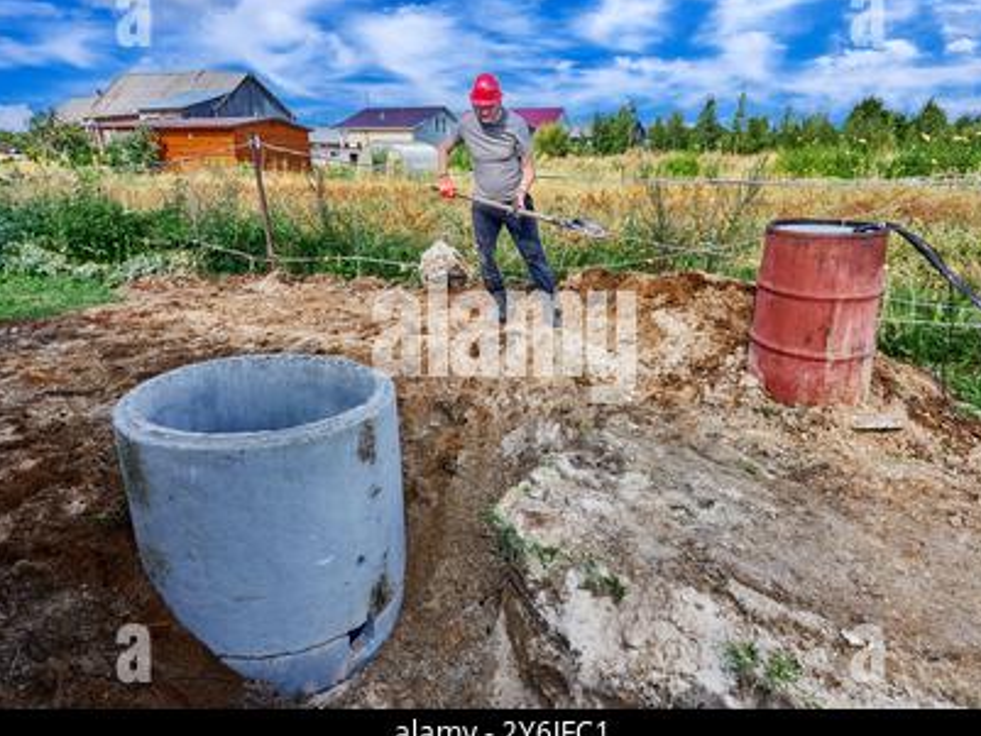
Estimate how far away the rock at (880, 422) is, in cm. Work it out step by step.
Endpoints: (850, 422), (904, 422)
True span ≈ 29.8 cm
Span in pixels = 904 - 850 = 54 px
Focal length ≈ 700 px
Depth = focal length · true span / span in pixels = 700 · 29.8 / 54 = 386.3 cm
